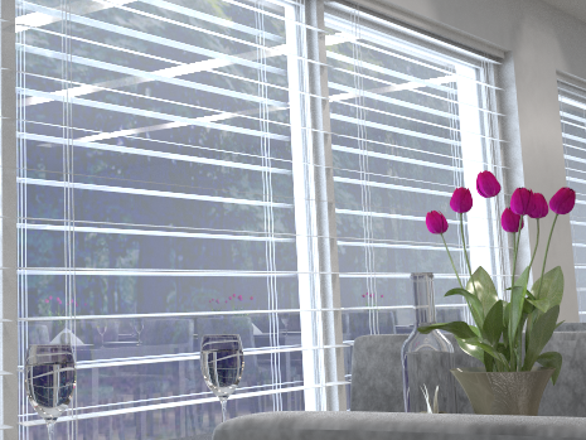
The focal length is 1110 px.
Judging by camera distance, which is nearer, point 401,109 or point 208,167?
point 208,167

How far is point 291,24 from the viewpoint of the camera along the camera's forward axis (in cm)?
455

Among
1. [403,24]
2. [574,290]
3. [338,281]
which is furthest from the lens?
[574,290]

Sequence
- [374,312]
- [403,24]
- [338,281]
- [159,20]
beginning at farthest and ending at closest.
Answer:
1. [403,24]
2. [374,312]
3. [338,281]
4. [159,20]

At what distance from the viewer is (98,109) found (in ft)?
11.6

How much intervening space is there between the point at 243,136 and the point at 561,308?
2743 mm

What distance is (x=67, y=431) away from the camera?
3.31 m

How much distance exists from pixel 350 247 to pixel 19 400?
1.97m

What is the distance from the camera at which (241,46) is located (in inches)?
166

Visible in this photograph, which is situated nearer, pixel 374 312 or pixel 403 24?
pixel 374 312

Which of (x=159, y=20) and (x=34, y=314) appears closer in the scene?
(x=34, y=314)

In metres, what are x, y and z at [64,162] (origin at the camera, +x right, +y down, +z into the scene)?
(-0.70, -0.18, 3.37)

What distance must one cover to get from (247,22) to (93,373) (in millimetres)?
1568

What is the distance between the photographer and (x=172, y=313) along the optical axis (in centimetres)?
363

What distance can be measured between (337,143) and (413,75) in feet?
2.84

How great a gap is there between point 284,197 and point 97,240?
110 centimetres

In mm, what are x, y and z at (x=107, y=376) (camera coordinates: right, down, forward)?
(-575, 484, 3471)

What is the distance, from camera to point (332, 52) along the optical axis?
4.80m

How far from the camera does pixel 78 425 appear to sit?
335cm

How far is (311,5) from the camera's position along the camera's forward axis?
15.0 feet

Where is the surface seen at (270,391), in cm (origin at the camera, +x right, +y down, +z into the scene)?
(-9, 60, 404)

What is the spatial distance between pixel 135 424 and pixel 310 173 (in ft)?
4.58

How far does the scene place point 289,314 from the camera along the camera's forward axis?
435 cm
